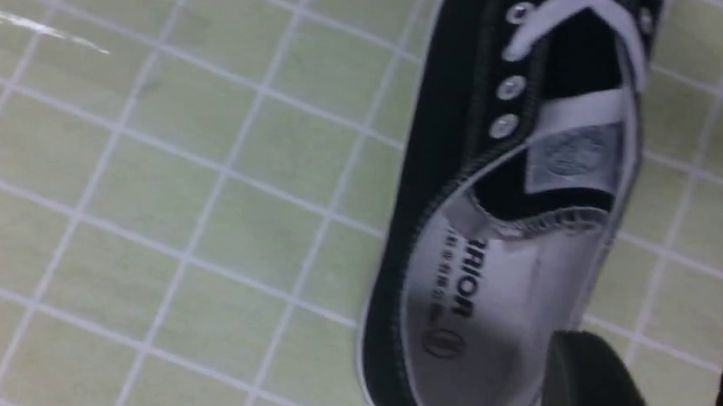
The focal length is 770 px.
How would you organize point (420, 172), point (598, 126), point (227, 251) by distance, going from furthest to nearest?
point (227, 251), point (420, 172), point (598, 126)

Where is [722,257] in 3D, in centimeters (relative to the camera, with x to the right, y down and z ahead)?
(16.1, 2.4, 34.5)

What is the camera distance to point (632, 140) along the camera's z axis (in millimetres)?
260

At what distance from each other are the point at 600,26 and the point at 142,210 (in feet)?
0.647

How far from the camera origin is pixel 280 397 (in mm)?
321

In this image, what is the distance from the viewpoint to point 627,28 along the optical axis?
280 mm

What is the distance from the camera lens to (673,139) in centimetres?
35.2

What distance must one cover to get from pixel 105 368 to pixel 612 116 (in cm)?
22.0

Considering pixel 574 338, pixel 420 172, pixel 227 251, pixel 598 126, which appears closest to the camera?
pixel 574 338

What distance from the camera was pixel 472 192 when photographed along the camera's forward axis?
290 mm

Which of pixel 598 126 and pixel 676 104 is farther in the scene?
pixel 676 104

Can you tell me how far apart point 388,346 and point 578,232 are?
7.9cm

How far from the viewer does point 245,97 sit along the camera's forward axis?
340 millimetres

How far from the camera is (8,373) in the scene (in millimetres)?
314

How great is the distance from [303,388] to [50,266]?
4.57 inches

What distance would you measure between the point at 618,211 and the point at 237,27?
0.606 feet

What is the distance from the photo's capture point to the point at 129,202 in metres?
0.329

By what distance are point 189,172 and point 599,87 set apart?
171mm

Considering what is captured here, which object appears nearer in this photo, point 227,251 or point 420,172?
point 420,172

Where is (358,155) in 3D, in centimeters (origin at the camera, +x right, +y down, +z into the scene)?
(-0.1, -2.1, 34.0)

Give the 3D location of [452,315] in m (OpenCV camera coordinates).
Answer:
(0.036, 0.045, 0.310)

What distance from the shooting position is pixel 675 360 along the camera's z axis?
33.6 centimetres
